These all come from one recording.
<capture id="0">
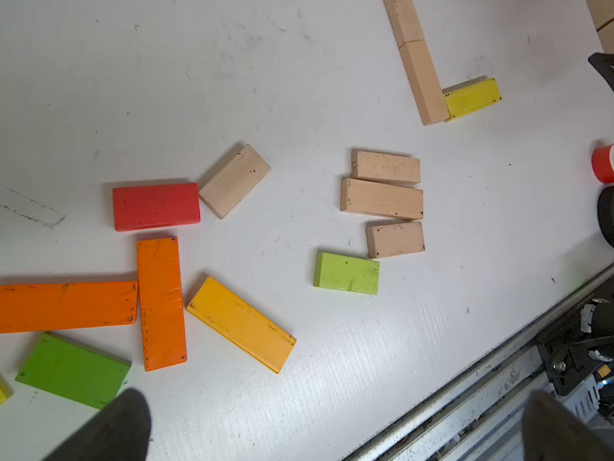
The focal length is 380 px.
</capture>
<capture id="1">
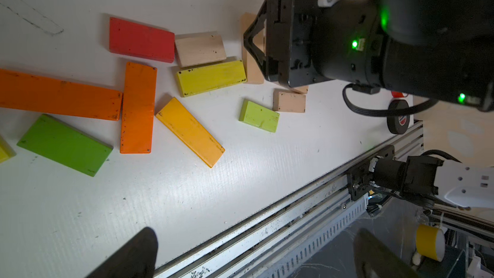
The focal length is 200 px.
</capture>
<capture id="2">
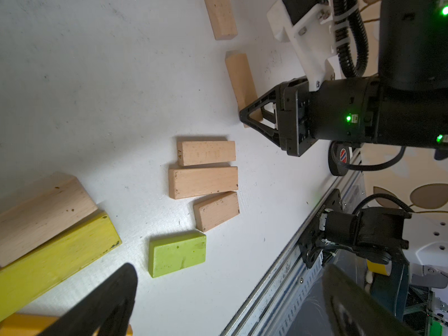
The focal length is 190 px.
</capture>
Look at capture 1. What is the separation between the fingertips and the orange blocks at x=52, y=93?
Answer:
8.3 inches
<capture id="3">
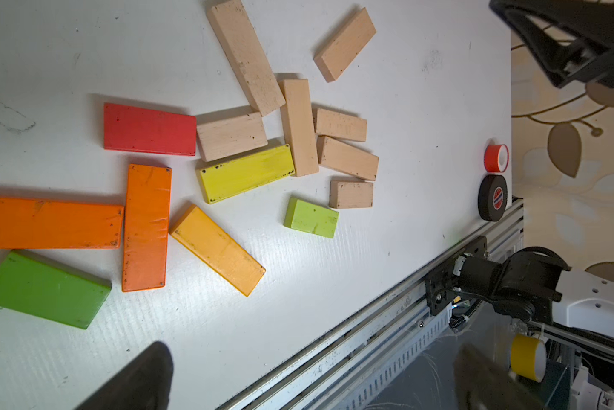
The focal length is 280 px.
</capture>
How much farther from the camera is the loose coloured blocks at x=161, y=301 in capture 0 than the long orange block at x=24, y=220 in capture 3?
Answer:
4.2 inches
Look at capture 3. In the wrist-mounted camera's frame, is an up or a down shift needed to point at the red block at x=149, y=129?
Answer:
up
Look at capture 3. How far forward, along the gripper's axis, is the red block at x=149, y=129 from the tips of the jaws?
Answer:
5.7 inches
